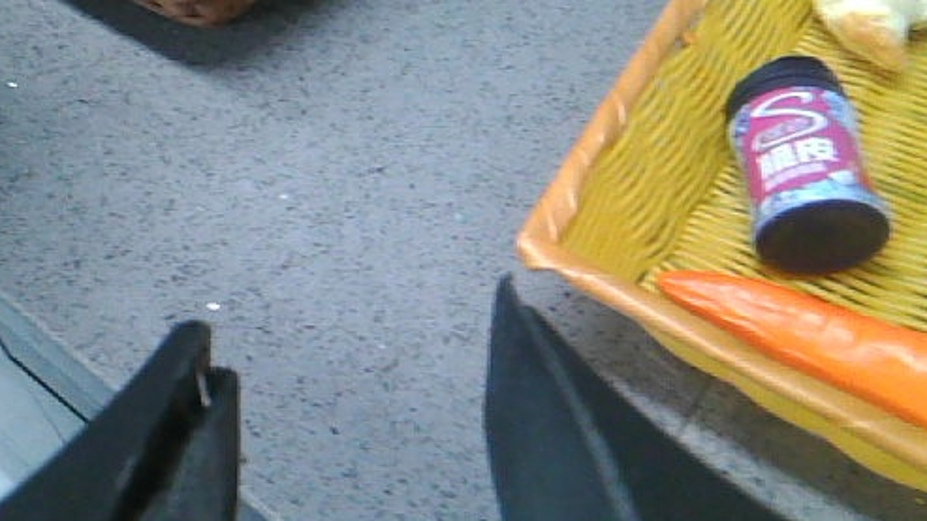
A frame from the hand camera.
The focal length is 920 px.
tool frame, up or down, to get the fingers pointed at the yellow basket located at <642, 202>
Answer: You'd move down.
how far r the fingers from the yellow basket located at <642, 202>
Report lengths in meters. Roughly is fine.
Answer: Distance is 0.28 m.
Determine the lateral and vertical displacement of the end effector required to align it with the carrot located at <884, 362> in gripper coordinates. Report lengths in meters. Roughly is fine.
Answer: In the end effector's frame, pointing the fingers straight at the carrot located at <884, 362> calls for a shift of 0.18 m to the right and 0.11 m down.
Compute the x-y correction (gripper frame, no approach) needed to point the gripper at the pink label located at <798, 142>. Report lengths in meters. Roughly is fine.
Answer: It's 0.17 m to the right and 0.06 m down in the gripper's frame.
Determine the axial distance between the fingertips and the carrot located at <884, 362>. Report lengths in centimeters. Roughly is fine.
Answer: Roughly 17 cm ahead of the tips.
